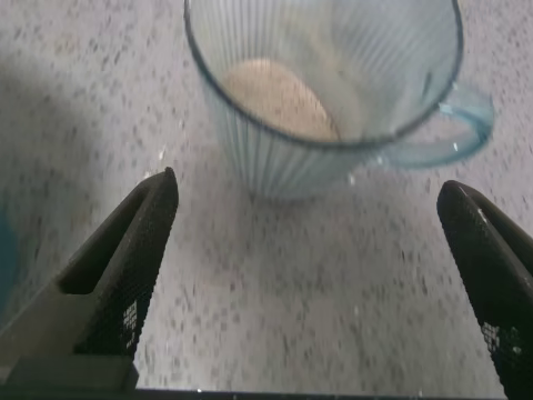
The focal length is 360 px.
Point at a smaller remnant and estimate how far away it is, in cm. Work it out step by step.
Location: (280, 98)
Edge pixels: (234, 68), (337, 136)
Size in pixels = √((337 − 234)² + (136 − 68)²) = 123 px
Real size ≈ 7.2 cm
Distance from the camera = focal length × real size ÷ size in pixels = 360 × 7.2 ÷ 123 = 21.1 cm
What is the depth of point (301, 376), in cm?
18.5
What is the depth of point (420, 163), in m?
0.217
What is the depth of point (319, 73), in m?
0.210
